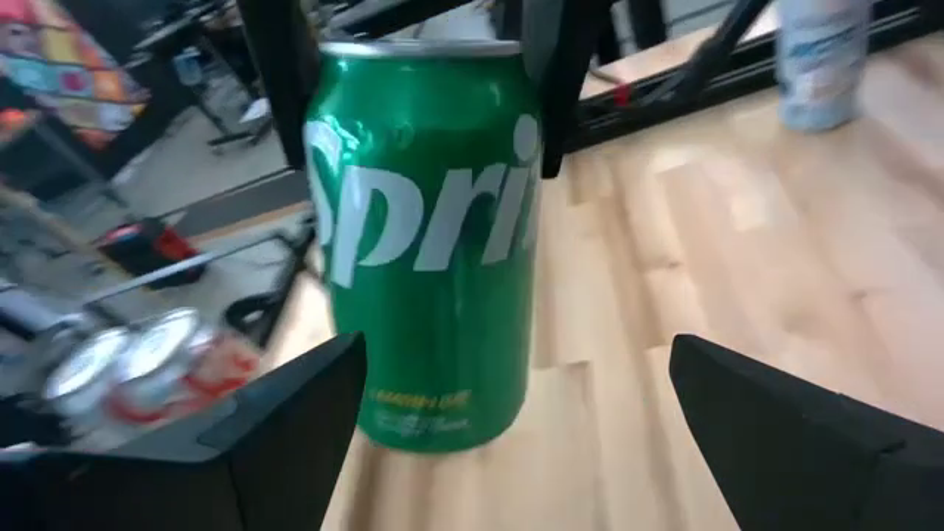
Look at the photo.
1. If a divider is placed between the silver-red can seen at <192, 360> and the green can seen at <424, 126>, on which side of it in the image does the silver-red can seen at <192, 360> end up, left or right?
left
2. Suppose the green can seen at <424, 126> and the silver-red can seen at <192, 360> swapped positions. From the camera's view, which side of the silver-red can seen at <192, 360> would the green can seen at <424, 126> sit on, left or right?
left
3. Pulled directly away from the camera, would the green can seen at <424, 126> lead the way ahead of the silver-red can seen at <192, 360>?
no
